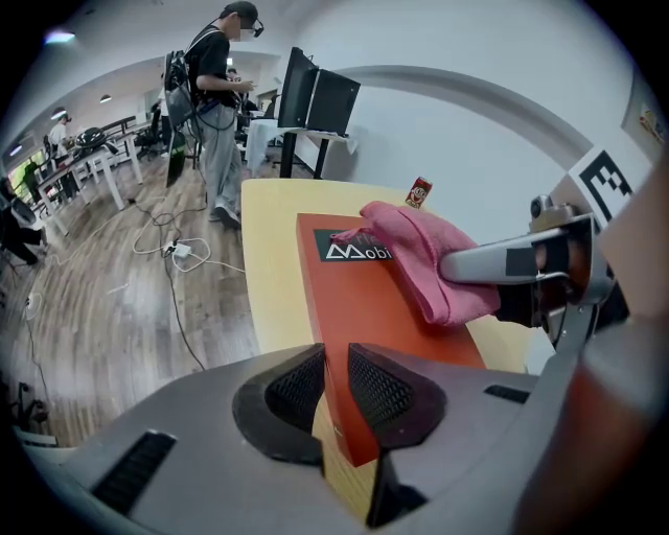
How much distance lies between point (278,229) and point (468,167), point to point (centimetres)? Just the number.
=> 116.8
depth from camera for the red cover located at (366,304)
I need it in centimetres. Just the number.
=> 14.2
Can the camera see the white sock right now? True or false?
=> false
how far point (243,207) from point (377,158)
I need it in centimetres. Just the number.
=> 146.2
